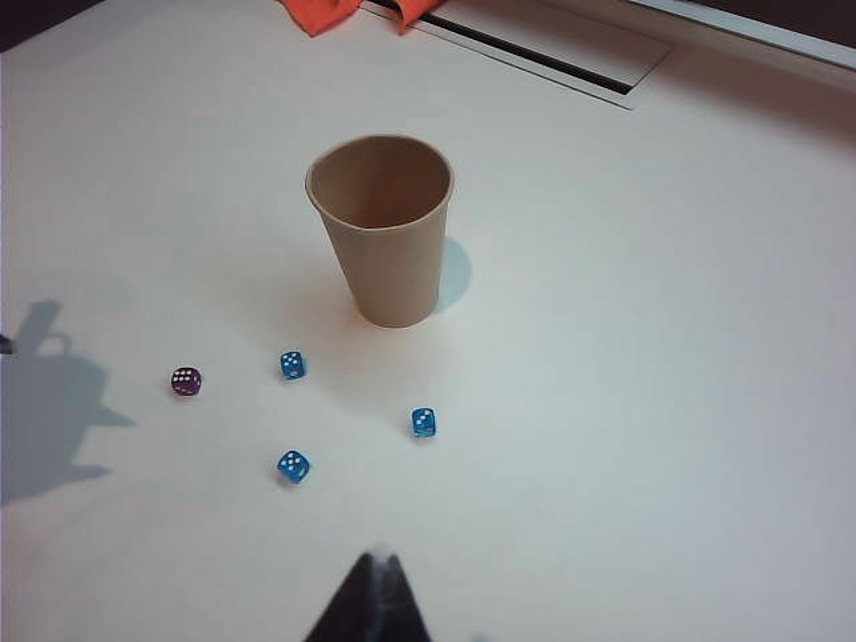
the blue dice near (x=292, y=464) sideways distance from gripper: Left 6.7 centimeters
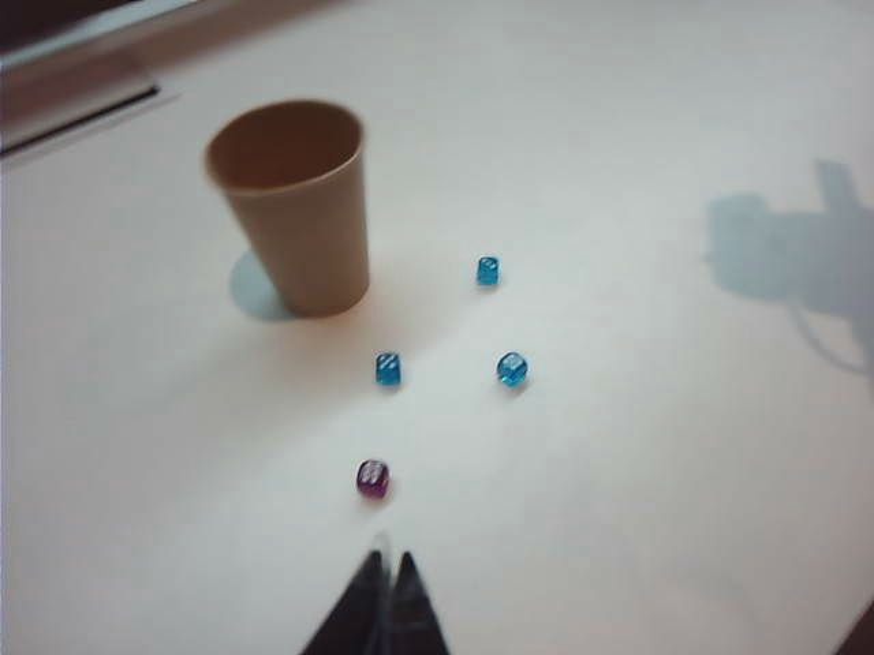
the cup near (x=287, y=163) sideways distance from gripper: Left 7.9 centimeters
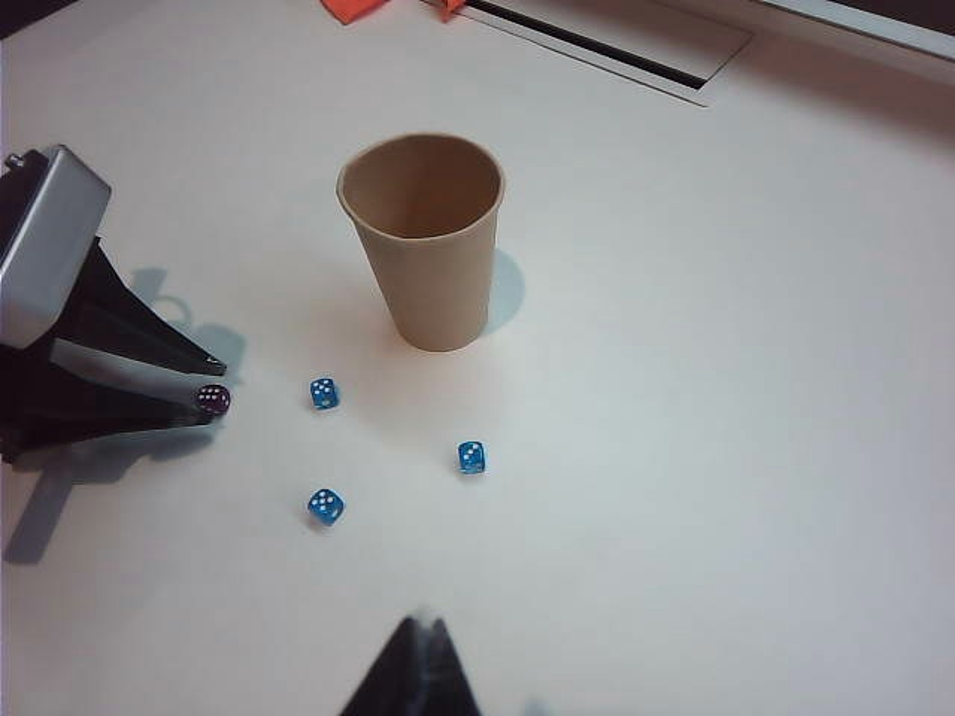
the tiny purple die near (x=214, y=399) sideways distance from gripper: Left 13.3 centimeters
